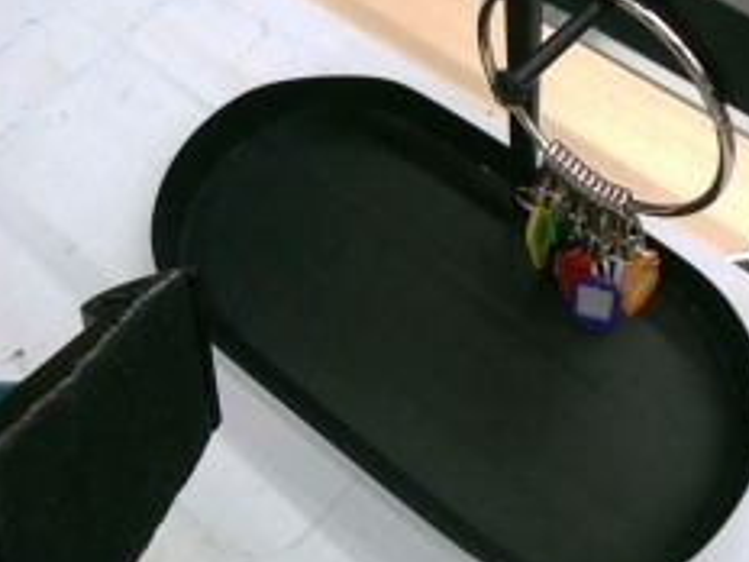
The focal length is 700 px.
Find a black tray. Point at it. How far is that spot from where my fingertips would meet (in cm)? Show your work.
Where the fingertips would meet: at (526, 305), depth ≈ 11.2 cm
Black tray: at (563, 440), depth ≈ 30.5 cm
Forward = object depth - fingertip depth = 30.5 - 11.2 = 19.3 cm
Right of the fingertips ≈ 3.2 cm
Down from the fingertips ≈ 7.0 cm
Distance = sqrt(forward^2 + right^2 + down^2) = sqrt(19.3^2 + 3.2^2 + 7.0^2) = 20.8 cm
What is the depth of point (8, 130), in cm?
39.2
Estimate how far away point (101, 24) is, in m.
0.42
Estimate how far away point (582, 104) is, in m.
0.41
